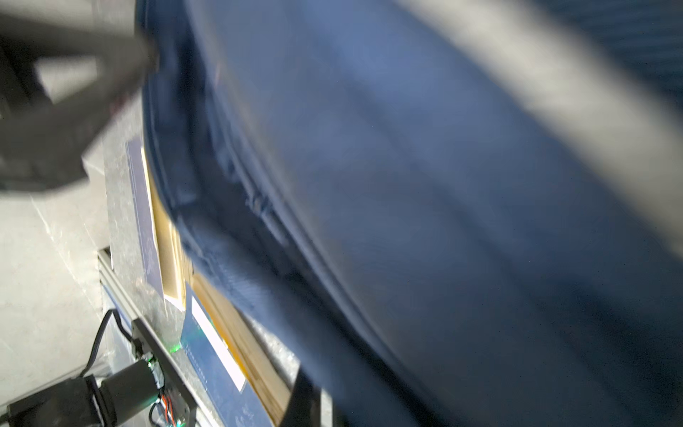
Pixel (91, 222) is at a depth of 50.9 cm.
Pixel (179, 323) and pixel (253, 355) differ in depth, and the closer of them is pixel (253, 355).
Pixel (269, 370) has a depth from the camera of 20.9 cm.
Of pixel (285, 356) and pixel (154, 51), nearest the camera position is pixel (154, 51).
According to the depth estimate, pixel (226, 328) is 22.1 cm from the camera.
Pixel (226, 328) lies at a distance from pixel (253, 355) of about 3.4 cm.
